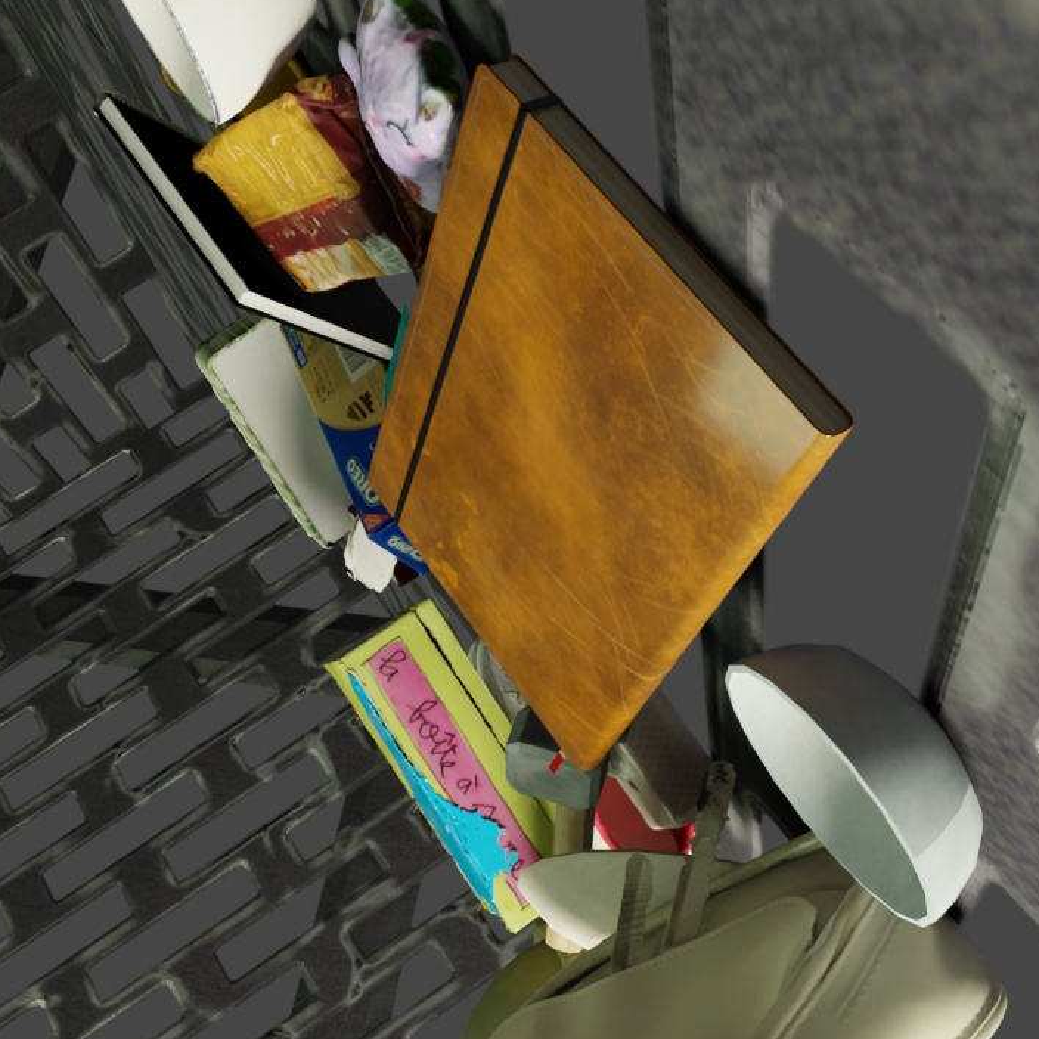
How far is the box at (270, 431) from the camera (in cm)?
112.9
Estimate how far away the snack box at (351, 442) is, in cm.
81.5
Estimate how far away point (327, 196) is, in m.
0.620
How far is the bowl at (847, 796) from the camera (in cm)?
46.6
